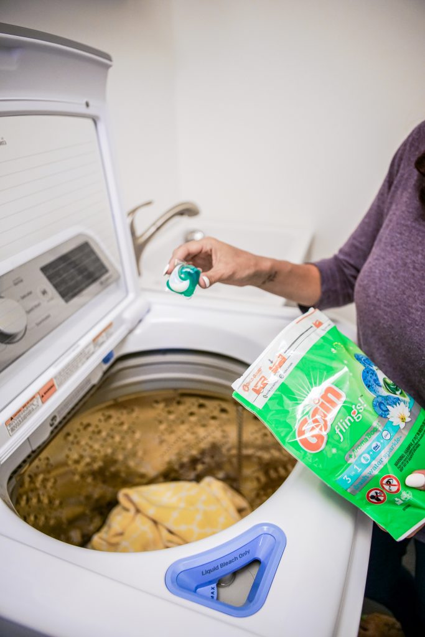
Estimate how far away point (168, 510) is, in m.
0.862
